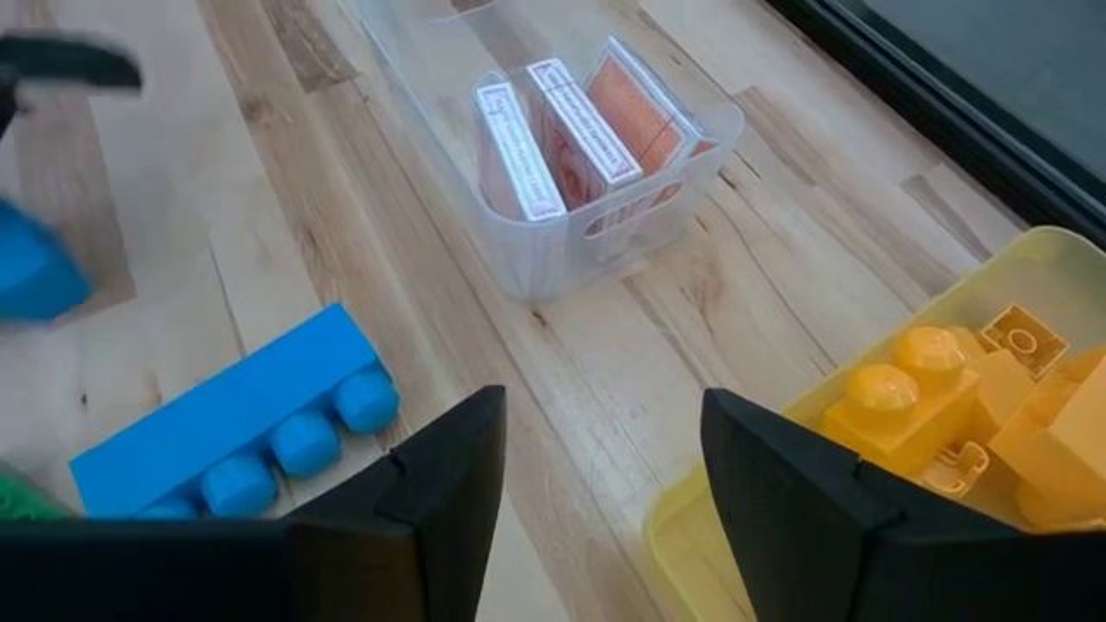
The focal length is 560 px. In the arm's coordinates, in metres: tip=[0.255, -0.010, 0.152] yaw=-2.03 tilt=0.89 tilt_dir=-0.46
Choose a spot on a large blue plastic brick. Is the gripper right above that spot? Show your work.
Large blue plastic brick: at (182, 467)
Going straight down, the gripper lands at: (571, 545)
Gap right in the picture ≈ -0.167 m
Gap up in the picture ≈ 0.024 m
Picture right, in the arm's axes = (cos(yaw), sin(yaw)) = (cos(-2.03), sin(-2.03)) = (-0.443, -0.896)
Picture up, in the arm's axes = (-sin(yaw), cos(yaw)) = (0.896, -0.443)
Move = gap right × picture right + gap up × picture up = -0.167 × (-0.443, -0.896) + 0.024 × (0.896, -0.443) = (0.095, 0.139) m
New position = tip + move = (0.255, -0.010) + (0.095, 0.139) = (0.350, 0.129) m
Distance to move = √(0.095² + 0.139²) = 0.168 m
Lined up (within 0.02 m)? 0.168 ≥ 0.02, so no
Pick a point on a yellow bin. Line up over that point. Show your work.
Yellow bin: at (1042, 275)
Going straight down, the gripper lands at: (571, 545)
Gap right in the picture ≈ 0.234 m
Gap up in the picture ≈ 0.121 m
Picture right, in the arm's axes = (cos(yaw), sin(yaw)) = (cos(-2.03), sin(-2.03)) = (-0.443, -0.896)
Picture up, in the arm's axes = (-sin(yaw), cos(yaw)) = (0.896, -0.443)
Move = gap right × picture right + gap up × picture up = 0.234 × (-0.443, -0.896) + 0.121 × (0.896, -0.443) = (0.005, -0.263) m
New position = tip + move = (0.255, -0.010) + (0.005, -0.263) = (0.260, -0.273) m
Distance to move = √(0.005² + (-0.263)²) = 0.263 m
Already lined up (within 0.02 m)? 0.263 ≥ 0.02, so no
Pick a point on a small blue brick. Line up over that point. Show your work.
Small blue brick: at (44, 285)
Going straight down, the gripper lands at: (571, 545)
Gap right in the picture ≈ -0.273 m
Gap up in the picture ≈ 0.118 m
Picture right, in the arm's axes = (cos(yaw), sin(yaw)) = (cos(-2.03), sin(-2.03)) = (-0.443, -0.896)
Picture up, in the arm's axes = (-sin(yaw), cos(yaw)) = (0.896, -0.443)
Move = gap right × picture right + gap up × picture up = -0.273 × (-0.443, -0.896) + 0.118 × (0.896, -0.443) = (0.227, 0.192) m
New position = tip + move = (0.255, -0.010) + (0.227, 0.192) = (0.482, 0.182) m
Distance to move = √(0.227² + 0.192²) = 0.297 m
Already lined up (within 0.02 m)? 0.297 ≥ 0.02, so no
